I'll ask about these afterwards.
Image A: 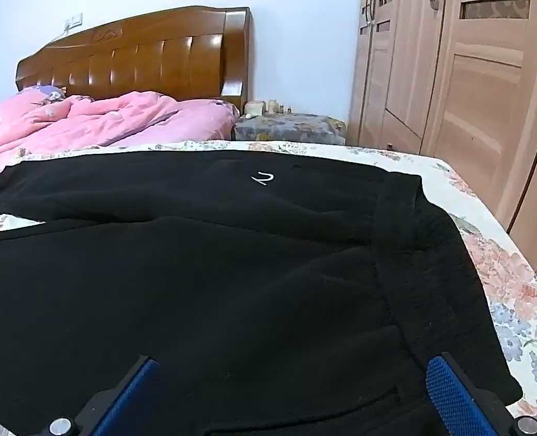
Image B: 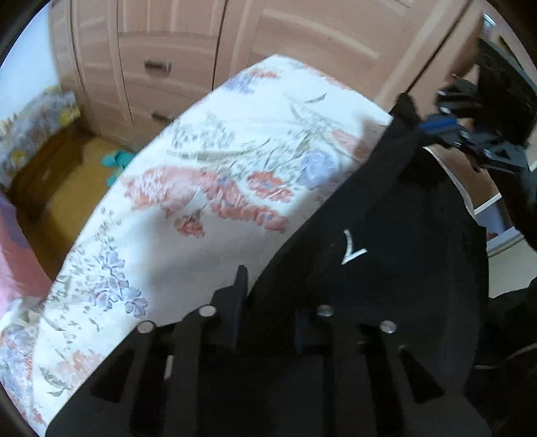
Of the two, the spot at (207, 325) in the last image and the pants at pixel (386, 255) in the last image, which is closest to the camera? the spot at (207, 325) in the last image
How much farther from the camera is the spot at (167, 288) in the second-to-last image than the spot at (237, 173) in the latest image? 6.5 cm
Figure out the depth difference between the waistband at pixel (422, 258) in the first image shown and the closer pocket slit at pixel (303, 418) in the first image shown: 10.7 cm
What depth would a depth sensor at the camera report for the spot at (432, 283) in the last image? 15.4 cm
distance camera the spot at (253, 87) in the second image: 23.0 cm
